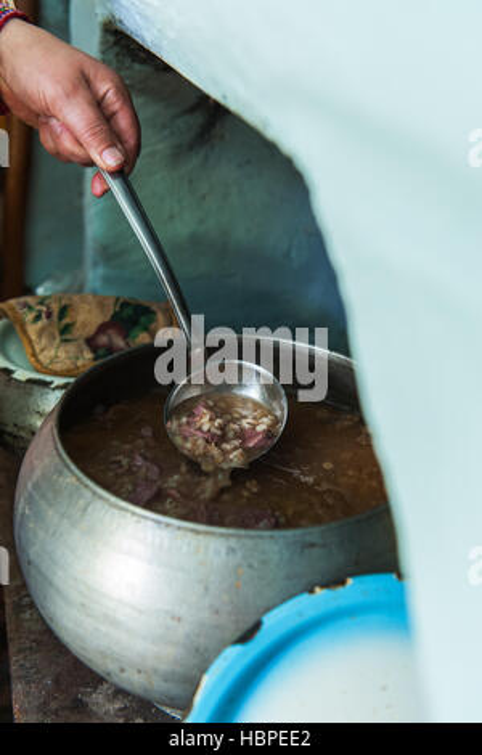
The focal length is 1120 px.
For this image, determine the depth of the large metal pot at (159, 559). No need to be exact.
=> The distance from the camera to the large metal pot at (159, 559) is 743 millimeters.
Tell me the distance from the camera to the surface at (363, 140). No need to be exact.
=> The scene depth at the surface at (363, 140) is 549 millimeters.
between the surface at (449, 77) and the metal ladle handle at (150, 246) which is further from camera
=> In terms of distance to the camera, between the surface at (449, 77) and the metal ladle handle at (150, 246) the larger belongs to the metal ladle handle at (150, 246).
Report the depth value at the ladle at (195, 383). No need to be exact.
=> Looking through the camera, the ladle at (195, 383) is about 985 millimeters away.
